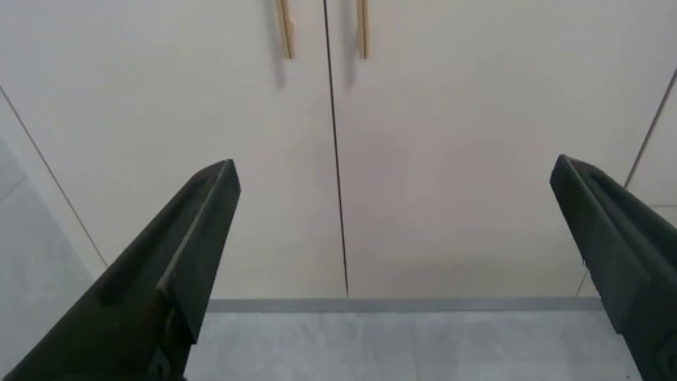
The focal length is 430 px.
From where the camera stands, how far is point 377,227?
660mm

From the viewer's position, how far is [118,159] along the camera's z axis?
1.995ft

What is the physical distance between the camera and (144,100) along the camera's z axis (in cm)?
54.8

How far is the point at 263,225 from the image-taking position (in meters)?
0.67

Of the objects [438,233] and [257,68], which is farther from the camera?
[438,233]

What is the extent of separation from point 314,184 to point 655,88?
449 mm

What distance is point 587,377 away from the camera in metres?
0.74

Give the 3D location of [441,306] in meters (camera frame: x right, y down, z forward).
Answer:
(0.205, 0.232, 0.847)

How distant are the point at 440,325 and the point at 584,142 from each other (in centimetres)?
45.6

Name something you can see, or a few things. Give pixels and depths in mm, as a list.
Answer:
- double cabinet doors (474, 120): 534 mm

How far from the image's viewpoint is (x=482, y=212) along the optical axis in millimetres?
629

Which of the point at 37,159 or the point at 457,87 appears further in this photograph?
the point at 37,159

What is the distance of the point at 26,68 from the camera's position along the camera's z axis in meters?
0.53

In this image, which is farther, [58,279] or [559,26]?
[58,279]

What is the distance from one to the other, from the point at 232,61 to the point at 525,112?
14.16 inches

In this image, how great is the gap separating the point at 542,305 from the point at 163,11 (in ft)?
2.66

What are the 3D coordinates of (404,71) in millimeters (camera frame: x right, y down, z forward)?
(77, -139, 500)

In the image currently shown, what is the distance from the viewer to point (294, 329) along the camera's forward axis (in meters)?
0.85
